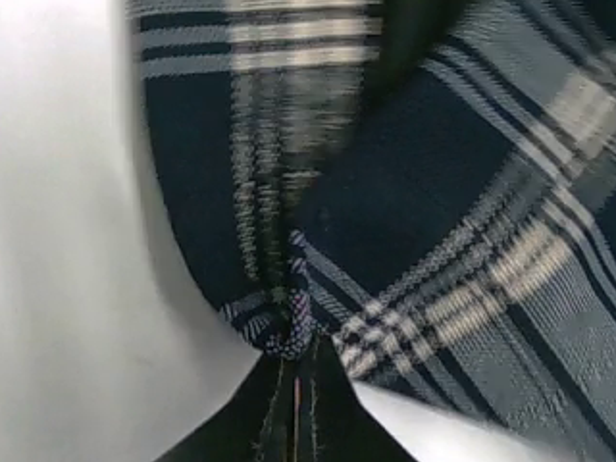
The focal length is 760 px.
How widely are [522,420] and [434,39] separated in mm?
82

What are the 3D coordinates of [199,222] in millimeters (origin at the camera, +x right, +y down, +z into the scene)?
(-20, -2, 141)

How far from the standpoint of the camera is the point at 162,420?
14.8 centimetres

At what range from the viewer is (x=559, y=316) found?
0.514ft

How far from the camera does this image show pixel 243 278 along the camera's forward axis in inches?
5.69

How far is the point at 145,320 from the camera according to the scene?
5.61 inches

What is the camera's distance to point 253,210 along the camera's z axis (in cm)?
14.3

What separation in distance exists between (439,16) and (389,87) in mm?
17

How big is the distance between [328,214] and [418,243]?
1.9cm

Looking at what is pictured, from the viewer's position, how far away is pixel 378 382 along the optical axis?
0.505 feet

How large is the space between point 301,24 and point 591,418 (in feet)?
0.338

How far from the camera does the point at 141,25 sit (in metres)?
0.132

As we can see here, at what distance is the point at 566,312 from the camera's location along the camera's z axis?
15.7 centimetres

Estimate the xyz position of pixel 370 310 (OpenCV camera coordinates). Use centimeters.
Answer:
(1.2, 1.6, 15.0)

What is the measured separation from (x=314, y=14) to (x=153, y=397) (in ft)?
0.257

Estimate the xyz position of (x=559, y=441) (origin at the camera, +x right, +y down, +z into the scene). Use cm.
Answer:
(5.5, 4.6, 16.3)

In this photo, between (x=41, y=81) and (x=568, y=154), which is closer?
(x=41, y=81)

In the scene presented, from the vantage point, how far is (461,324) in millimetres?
154
